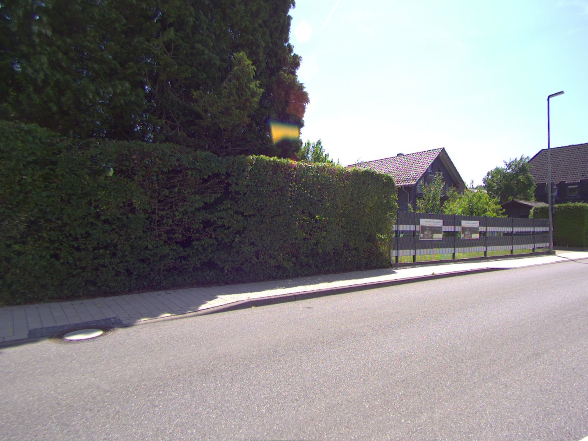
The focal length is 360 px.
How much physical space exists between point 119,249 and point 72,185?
4.48ft

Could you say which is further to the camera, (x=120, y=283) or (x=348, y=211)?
(x=348, y=211)

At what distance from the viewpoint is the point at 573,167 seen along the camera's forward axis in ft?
143

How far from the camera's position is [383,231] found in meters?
11.4

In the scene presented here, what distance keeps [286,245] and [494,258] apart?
9775 mm

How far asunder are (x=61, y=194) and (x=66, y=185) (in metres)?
0.25

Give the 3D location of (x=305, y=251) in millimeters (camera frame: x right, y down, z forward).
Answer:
(290, 789, 9621)

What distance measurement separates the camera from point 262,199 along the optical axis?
8.26m

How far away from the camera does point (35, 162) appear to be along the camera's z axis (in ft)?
19.4

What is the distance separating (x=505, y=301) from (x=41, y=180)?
857cm

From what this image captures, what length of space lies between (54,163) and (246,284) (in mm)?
4224

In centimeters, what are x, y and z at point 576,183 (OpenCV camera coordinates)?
(3236, -400, 4250)

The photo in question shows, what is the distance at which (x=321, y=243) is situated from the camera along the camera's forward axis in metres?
9.69

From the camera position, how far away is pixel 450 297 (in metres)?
7.34

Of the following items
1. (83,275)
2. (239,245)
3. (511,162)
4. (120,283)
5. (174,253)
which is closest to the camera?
(83,275)

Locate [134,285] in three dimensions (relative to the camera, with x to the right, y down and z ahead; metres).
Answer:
(-3.06, 1.20, 6.85)

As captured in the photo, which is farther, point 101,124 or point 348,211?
point 348,211

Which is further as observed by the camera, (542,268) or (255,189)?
(542,268)

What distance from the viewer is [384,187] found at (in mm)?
11079

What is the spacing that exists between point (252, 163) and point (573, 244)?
79.6 feet

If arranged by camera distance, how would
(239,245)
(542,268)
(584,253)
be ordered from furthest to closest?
(584,253) → (542,268) → (239,245)

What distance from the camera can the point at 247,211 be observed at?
317 inches

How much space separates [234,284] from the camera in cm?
798
